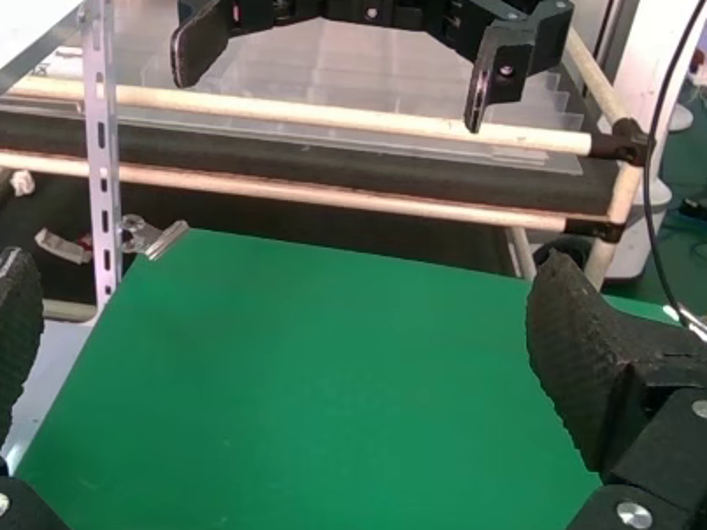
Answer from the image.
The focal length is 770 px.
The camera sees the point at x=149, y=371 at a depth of 62.5 cm.
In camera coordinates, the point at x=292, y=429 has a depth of 60.0 cm.
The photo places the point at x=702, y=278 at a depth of 259.6 cm.
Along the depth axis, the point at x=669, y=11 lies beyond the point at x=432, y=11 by 135.8 cm.
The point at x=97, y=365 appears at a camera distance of 62.1 cm.
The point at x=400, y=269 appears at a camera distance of 79.2 cm.
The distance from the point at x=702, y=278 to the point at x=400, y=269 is 208.7 cm.
